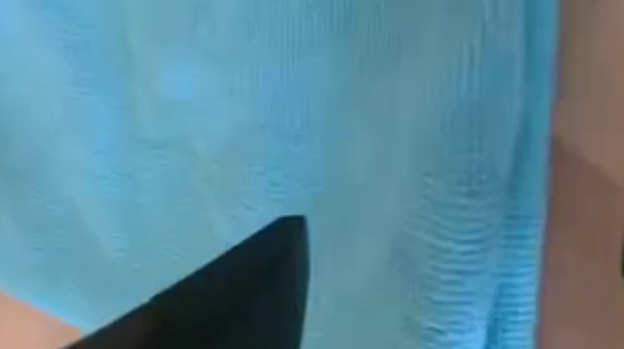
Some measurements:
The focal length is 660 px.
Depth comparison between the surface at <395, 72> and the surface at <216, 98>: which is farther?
the surface at <216, 98>
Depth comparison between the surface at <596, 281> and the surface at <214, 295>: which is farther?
the surface at <596, 281>
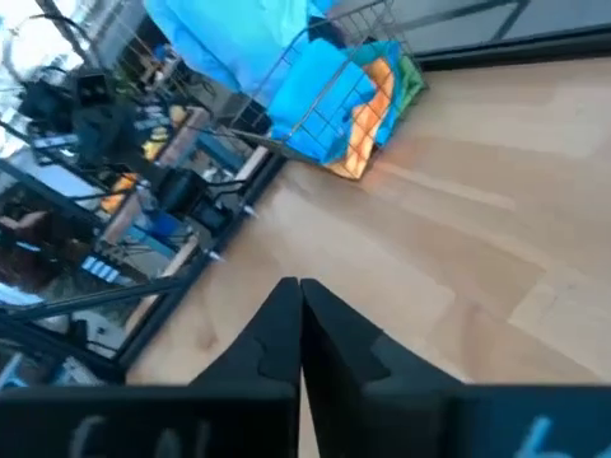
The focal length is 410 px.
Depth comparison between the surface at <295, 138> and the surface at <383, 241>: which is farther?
the surface at <295, 138>
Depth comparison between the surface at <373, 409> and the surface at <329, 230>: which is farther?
the surface at <329, 230>
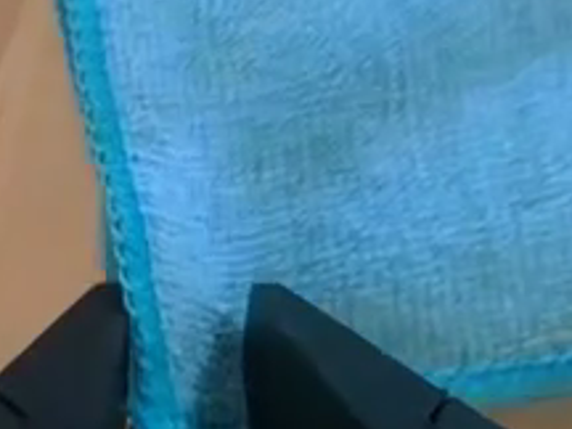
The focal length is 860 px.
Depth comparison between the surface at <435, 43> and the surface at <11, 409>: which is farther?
the surface at <435, 43>
